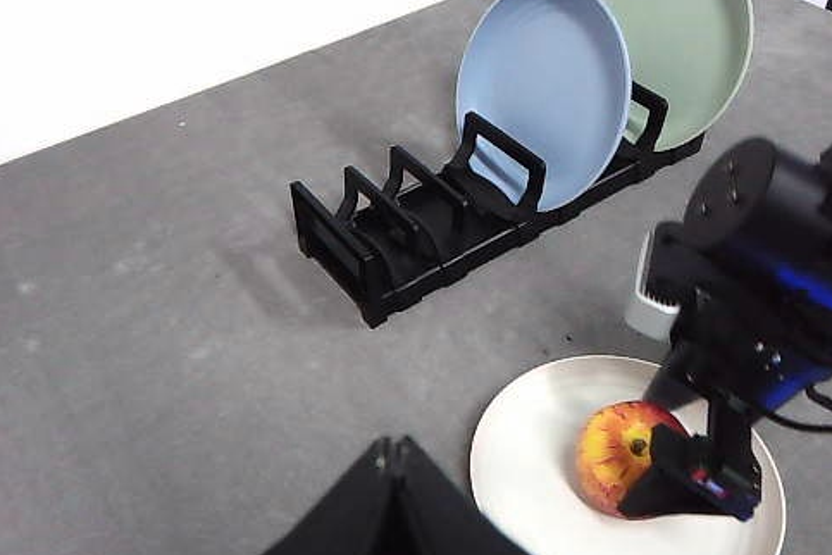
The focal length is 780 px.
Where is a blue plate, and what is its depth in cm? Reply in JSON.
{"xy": [545, 88], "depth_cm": 69.2}
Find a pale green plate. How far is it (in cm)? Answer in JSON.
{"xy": [691, 9], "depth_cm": 72.0}
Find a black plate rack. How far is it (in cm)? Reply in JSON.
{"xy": [417, 224], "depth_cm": 65.5}
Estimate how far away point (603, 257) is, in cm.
68.9
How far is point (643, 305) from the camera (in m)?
0.46
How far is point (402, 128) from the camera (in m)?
0.83
